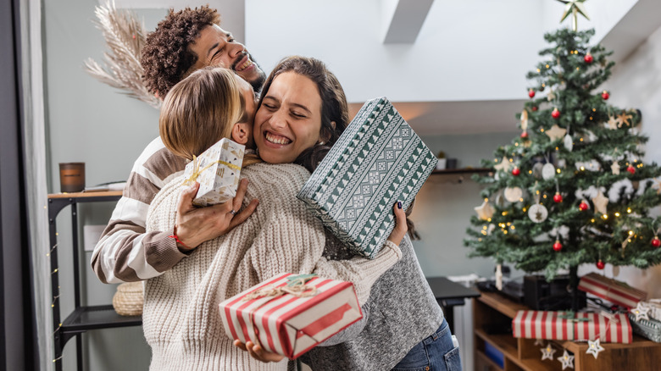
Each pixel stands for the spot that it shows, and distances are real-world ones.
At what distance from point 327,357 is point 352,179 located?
1.52 feet

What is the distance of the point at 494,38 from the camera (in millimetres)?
3520

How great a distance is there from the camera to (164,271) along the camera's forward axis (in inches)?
39.4

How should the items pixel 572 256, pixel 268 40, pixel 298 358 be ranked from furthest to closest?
pixel 268 40 > pixel 572 256 > pixel 298 358

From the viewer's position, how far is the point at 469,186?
16.0ft

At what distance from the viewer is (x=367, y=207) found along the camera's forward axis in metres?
1.03

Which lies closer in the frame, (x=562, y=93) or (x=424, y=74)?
(x=562, y=93)

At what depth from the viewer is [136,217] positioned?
1.18 meters

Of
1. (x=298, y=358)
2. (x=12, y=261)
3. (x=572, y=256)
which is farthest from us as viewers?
(x=572, y=256)

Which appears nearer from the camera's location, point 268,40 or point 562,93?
point 562,93

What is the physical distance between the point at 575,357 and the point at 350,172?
2.27 metres

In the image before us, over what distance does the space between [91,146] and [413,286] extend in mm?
2495

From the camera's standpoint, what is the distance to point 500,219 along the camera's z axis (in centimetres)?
301

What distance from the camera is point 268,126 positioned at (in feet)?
3.65

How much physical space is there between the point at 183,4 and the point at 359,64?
1209 millimetres

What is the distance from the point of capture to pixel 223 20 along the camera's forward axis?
3.37 meters

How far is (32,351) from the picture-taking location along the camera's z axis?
2.16 metres

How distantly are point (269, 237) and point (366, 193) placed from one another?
23 centimetres

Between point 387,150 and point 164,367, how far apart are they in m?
0.62

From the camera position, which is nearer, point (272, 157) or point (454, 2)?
point (272, 157)

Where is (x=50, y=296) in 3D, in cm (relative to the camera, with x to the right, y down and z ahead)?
(-145, 58, 258)

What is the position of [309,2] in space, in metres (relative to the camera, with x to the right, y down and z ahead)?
(-0.14, -1.23, 3.36)

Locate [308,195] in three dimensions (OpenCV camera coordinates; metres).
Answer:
(-0.04, 0.02, 0.95)
